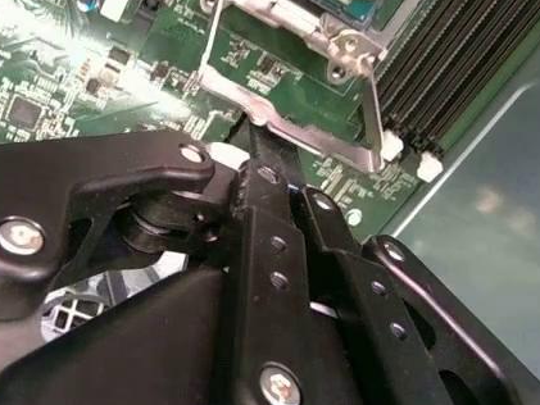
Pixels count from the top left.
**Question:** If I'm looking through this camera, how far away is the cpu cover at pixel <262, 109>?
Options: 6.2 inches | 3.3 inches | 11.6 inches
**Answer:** 6.2 inches

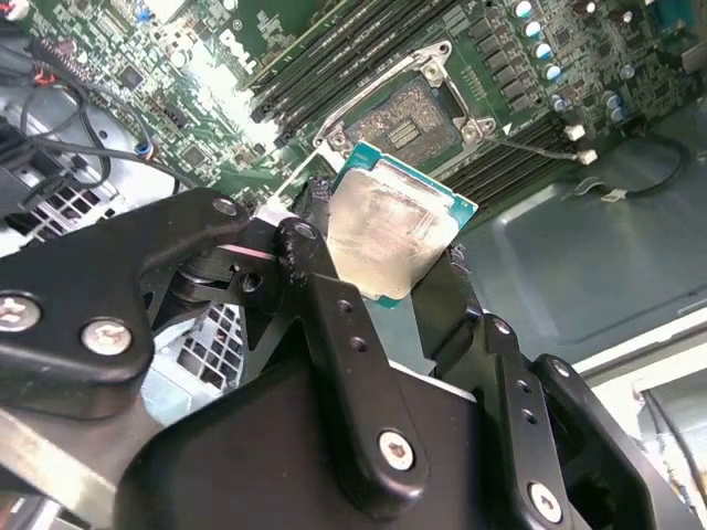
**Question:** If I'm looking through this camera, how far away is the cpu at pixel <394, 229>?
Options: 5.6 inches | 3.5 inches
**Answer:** 5.6 inches

